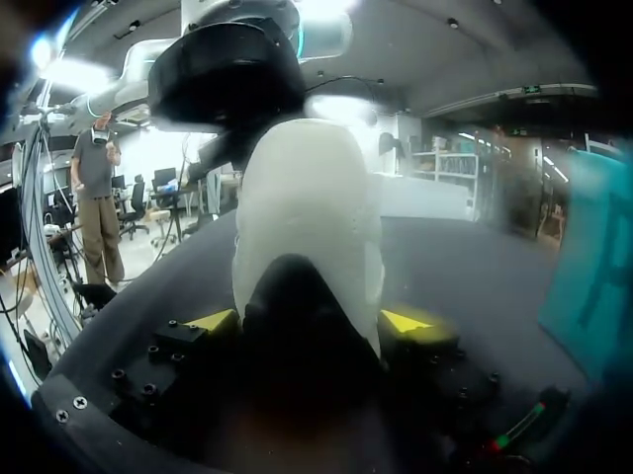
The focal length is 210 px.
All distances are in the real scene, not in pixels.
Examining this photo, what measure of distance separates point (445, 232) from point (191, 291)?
1.402ft

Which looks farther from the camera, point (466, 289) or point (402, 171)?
point (402, 171)

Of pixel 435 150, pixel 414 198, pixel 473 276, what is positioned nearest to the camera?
pixel 473 276

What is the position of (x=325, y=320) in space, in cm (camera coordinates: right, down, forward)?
(0.6, 3.2, 7.8)

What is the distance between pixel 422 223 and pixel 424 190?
10.7cm

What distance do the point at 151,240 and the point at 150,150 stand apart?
268.3 centimetres

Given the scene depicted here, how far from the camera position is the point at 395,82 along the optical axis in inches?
133.13

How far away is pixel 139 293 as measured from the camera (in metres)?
0.152

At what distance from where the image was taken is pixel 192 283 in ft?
0.589

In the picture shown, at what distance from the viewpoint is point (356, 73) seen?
3.394 m

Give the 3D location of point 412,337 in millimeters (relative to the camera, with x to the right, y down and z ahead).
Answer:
(40, 38, 67)

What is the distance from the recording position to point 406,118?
417.8 cm

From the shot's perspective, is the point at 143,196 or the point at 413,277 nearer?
the point at 413,277

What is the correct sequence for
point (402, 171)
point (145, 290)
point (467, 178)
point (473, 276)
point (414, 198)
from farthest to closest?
point (402, 171) → point (467, 178) → point (414, 198) → point (473, 276) → point (145, 290)

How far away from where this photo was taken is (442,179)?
3.458 m

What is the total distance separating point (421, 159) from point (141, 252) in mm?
5689

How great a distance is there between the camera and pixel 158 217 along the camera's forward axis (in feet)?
8.034

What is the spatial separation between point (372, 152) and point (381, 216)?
4.779m

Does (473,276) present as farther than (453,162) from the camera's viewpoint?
No

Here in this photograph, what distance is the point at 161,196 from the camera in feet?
5.537

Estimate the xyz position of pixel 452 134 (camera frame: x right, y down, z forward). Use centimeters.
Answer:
(350.0, -257.6, 374.7)

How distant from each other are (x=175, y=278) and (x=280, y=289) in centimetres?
17.0

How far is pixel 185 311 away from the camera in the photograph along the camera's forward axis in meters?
0.139
